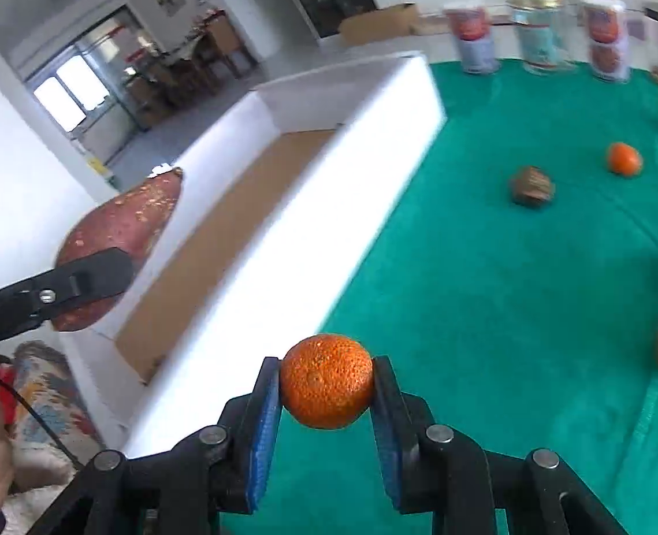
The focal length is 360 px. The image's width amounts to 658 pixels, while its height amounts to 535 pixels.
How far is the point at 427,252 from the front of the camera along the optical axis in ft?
0.964

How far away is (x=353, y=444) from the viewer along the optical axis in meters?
0.218

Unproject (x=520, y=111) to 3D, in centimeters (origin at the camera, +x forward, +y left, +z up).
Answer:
(35.9, -23.3, 19.1)

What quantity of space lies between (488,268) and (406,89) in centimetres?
22.6

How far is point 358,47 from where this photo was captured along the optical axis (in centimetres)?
258.2

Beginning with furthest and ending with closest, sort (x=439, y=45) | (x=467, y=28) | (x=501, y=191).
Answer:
1. (x=439, y=45)
2. (x=467, y=28)
3. (x=501, y=191)

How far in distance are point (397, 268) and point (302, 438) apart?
15.7cm

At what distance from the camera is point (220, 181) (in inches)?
21.14

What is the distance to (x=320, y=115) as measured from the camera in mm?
493

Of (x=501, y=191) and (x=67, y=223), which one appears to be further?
(x=67, y=223)

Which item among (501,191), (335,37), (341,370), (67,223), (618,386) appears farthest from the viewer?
(335,37)

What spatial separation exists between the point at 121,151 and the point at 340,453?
548.5cm

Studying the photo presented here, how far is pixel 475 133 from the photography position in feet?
1.200

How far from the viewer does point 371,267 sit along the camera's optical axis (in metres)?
0.311

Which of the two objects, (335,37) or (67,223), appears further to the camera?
(335,37)

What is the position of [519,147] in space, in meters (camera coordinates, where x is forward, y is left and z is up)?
(0.322, -0.200, 0.127)

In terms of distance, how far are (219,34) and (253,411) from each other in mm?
4547

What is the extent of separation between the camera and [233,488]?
6.5 cm

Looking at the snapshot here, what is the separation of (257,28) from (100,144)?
2.748 meters

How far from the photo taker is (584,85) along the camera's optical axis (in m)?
0.338

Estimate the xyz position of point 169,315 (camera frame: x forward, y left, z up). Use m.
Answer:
(0.401, 0.194, -0.057)

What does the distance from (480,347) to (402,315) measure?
2.63 inches
